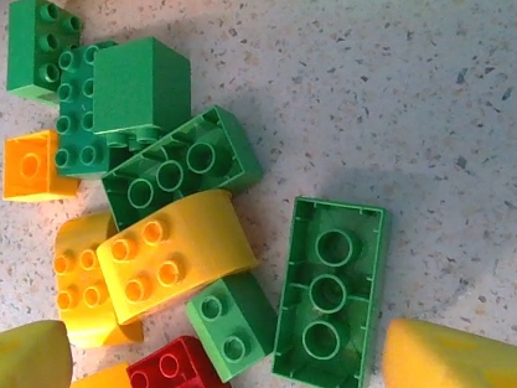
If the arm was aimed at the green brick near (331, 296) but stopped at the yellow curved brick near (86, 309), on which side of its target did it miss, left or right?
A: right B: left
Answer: B
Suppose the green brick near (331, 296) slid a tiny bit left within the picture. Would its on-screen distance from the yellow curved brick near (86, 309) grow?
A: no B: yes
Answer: A
